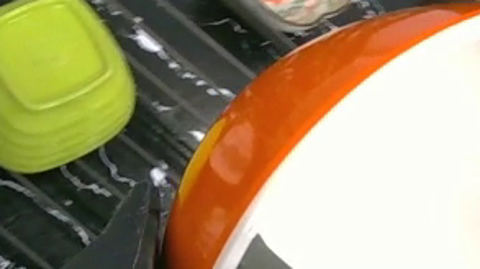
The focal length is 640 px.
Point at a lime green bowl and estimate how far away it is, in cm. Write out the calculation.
Location: (38, 76)
Opposite edges: (1, 6), (77, 157)
Apparent size = sqrt((77 - 1)^2 + (157 - 6)^2) = 169 px
Real size ≈ 9.4 cm
Depth = focal length * real size / apparent size = 640 * 9.4 / 169 = 35.6 cm
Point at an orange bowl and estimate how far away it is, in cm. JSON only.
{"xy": [459, 146], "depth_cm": 16.0}
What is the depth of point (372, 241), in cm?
16.9
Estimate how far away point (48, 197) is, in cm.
39.3
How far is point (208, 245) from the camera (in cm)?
9.7
